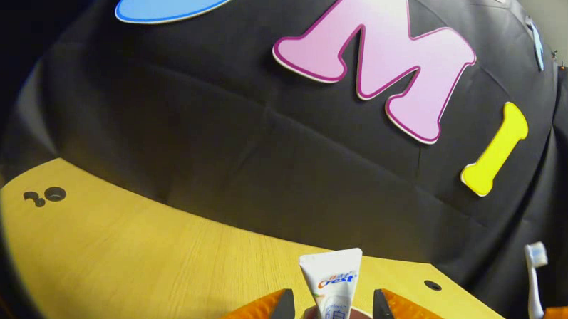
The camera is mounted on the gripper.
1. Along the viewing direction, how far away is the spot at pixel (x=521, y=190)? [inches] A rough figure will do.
About 17 in.
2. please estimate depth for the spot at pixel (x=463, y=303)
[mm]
About 314 mm.
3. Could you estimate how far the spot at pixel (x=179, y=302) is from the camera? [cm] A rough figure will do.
About 19 cm.
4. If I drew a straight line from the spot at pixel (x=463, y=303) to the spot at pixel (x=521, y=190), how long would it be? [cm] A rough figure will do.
About 49 cm.
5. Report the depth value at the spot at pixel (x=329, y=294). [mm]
About 112 mm.
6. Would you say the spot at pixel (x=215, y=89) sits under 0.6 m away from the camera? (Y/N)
Y.
